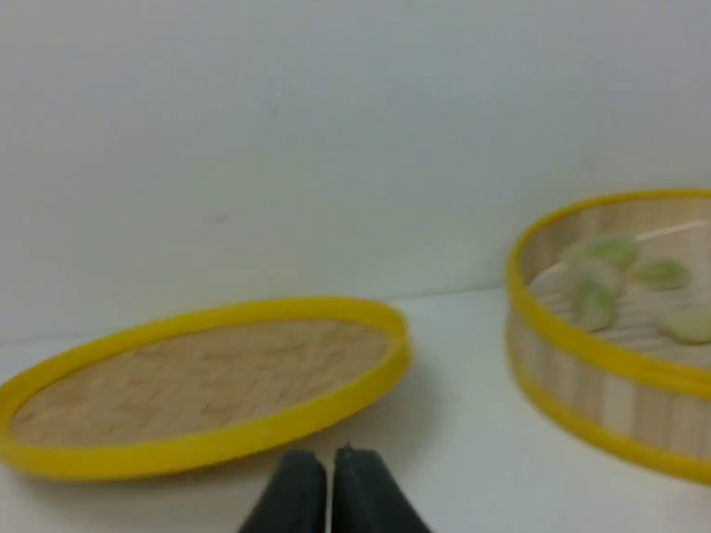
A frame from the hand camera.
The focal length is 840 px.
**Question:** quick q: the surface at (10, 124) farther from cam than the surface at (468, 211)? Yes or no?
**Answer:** No

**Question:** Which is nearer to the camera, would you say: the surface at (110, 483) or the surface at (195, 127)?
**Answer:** surface at (110, 483)

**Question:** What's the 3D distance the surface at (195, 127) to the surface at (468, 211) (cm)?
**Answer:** 21.5

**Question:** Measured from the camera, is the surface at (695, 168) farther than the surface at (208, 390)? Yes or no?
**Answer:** Yes

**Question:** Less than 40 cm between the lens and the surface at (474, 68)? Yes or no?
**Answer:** No

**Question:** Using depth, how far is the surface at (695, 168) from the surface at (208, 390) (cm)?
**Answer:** 41.1

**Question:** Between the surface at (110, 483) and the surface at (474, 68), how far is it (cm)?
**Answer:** 36.5

